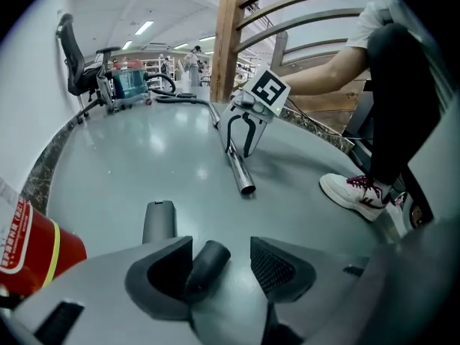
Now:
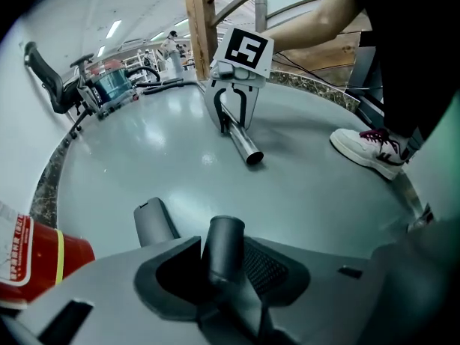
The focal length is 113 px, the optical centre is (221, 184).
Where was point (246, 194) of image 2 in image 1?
[236, 220]
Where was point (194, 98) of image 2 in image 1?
[202, 117]
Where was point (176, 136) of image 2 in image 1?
[179, 150]
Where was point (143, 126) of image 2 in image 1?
[149, 131]
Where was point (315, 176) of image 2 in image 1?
[302, 212]
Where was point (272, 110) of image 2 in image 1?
[271, 143]
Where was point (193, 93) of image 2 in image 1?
[203, 112]
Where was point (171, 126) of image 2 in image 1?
[176, 139]
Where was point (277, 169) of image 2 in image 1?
[267, 200]
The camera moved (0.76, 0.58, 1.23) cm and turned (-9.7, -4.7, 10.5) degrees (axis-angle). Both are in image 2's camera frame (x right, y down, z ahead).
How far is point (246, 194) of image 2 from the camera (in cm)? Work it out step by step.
In image 1: (236, 220)
Lens distortion: small
With the camera's turn undone = (236, 220) rotated by (9.7, 4.7, -10.5) degrees = (249, 196)
Shift in x = 249 - 246 = 3 px, too small to triangulate
Depth by eye ≈ 17.0 cm
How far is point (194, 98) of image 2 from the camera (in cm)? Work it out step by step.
In image 1: (202, 117)
Lens distortion: too large to triangulate
Depth by eye ≈ 46.7 cm
